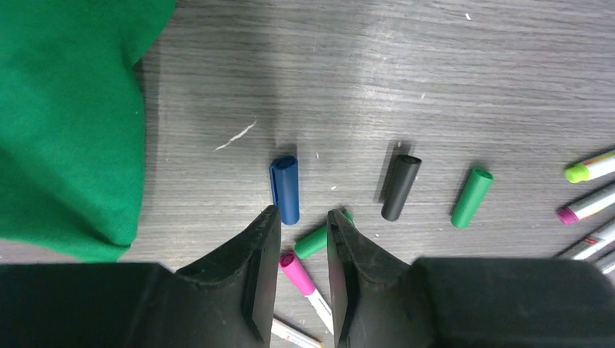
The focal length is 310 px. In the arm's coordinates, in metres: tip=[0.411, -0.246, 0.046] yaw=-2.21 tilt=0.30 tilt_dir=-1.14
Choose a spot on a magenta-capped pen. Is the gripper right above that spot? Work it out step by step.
Magenta-capped pen: pixel (301, 275)
Where the gripper would land: (298, 194)
Error right in the image ≈ 0.001 m
Error up in the image ≈ -0.072 m
Image right, in the arm's axes = (cos(yaw), sin(yaw)) = (cos(-2.21), sin(-2.21)) = (-0.597, -0.803)
Image up, in the arm's axes = (-sin(yaw), cos(yaw)) = (0.803, -0.597)
Move = error right · image right + error up · image up = 0.001 · (-0.597, -0.803) + (-0.072) · (0.803, -0.597) = (-0.058, 0.042) m
Goal = tip + move = (0.411, -0.246) + (-0.058, 0.042) = (0.353, -0.204) m
Distance to move = √((-0.058)² + 0.042²) = 0.072 m
Lined up (within 0.02 m)? 0.072 ≥ 0.02, so no
